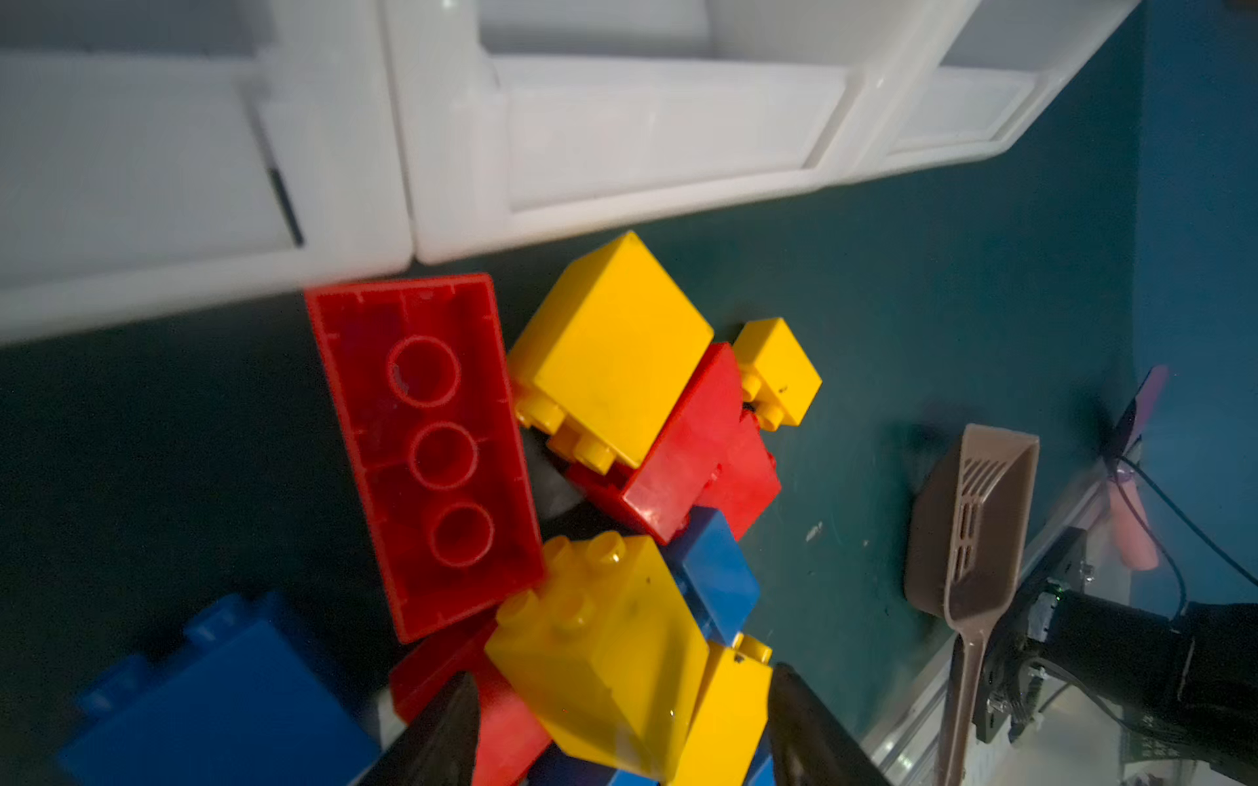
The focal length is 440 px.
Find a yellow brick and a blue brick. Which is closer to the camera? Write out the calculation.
Yellow brick: pixel (780, 374), depth ≈ 14.4 cm
Blue brick: pixel (705, 561), depth ≈ 11.8 cm
Depths: 11.8 < 14.4
Closer to the camera: blue brick
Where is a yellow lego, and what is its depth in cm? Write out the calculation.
Position in the image: (609, 348)
Edges: (550, 443), (666, 273)
Size in the image = √((666 − 550)² + (443 − 273)²) = 206 px
Real size ≈ 4.7 cm
Depth = focal length × real size / size in the image = 440 × 4.7 / 206 = 10.0 cm
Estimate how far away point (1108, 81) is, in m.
0.319
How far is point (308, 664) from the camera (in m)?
0.089
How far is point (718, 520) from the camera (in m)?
0.121
